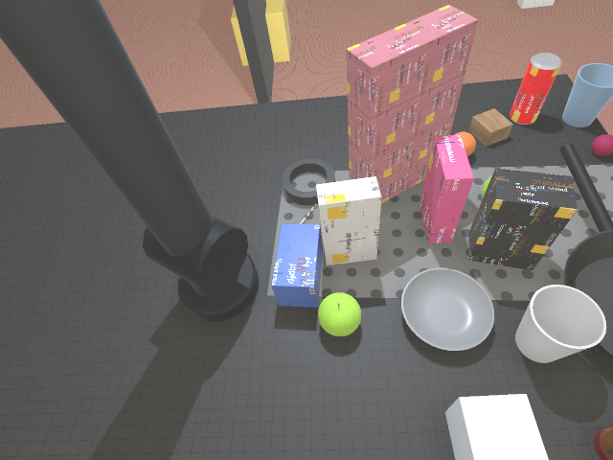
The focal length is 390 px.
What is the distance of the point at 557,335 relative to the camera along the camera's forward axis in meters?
0.55

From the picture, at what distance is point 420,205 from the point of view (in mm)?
719

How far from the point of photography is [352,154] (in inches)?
26.03

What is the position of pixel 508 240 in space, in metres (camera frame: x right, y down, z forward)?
(0.301, 0.015, 0.577)

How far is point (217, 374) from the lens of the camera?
0.58m

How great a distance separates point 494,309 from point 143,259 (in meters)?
0.61

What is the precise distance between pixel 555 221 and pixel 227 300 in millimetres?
484

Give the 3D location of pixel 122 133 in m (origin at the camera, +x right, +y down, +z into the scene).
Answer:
(-0.167, -0.087, 0.350)

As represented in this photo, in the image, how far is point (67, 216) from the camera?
804mm

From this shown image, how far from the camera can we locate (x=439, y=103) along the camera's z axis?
610 millimetres

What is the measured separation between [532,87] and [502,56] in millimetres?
1707

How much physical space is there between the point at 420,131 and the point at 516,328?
1.106 ft

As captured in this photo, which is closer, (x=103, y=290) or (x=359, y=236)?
(x=359, y=236)

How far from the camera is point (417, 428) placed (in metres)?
0.51

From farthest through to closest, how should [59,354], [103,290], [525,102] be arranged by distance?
[525,102]
[103,290]
[59,354]

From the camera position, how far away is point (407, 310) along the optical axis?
0.59m

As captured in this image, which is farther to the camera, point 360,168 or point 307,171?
point 307,171
